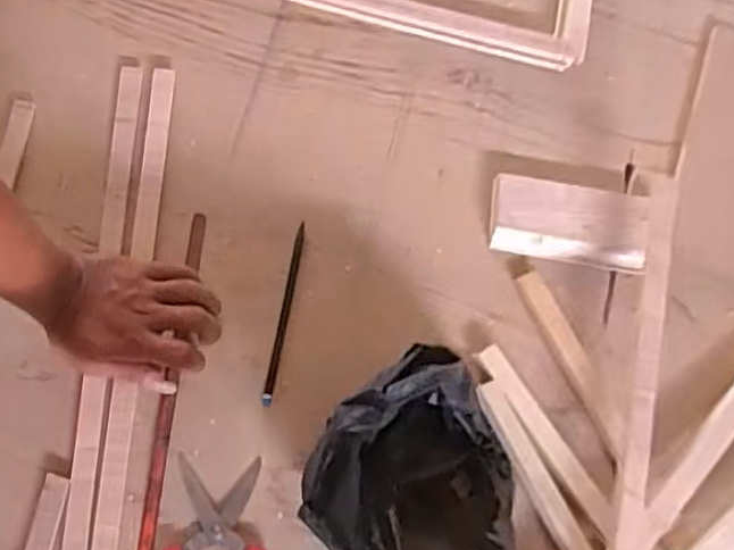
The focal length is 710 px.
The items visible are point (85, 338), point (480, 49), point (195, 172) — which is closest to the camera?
point (85, 338)

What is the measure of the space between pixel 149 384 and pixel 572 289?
1.285 feet

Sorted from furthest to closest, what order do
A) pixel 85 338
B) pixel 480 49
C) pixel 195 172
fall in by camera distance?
1. pixel 480 49
2. pixel 195 172
3. pixel 85 338

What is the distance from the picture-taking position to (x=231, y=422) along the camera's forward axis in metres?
0.62

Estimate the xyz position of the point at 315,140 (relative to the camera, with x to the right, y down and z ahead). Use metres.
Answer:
(-0.055, -0.133, 0.696)

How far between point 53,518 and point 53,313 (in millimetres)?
170

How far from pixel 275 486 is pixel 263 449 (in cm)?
3.2

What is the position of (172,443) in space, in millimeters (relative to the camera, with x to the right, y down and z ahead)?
(-172, 146, 605)

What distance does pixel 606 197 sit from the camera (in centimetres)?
71.7

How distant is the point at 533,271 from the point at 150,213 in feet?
1.17

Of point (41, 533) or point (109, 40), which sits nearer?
point (41, 533)

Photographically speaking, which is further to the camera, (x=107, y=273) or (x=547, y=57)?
(x=547, y=57)

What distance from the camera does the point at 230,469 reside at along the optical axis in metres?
0.61

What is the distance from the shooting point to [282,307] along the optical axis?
654 mm

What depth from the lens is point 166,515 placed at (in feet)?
1.94

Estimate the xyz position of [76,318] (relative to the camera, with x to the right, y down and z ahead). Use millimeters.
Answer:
(-241, 36, 555)

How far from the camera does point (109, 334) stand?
1.849ft

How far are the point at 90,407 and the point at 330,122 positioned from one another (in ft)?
1.16

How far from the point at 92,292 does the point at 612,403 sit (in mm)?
462

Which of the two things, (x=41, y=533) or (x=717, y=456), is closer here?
(x=41, y=533)

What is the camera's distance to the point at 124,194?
63.9 cm

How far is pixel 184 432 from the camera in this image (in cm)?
60.9

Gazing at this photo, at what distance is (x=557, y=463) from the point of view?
654mm
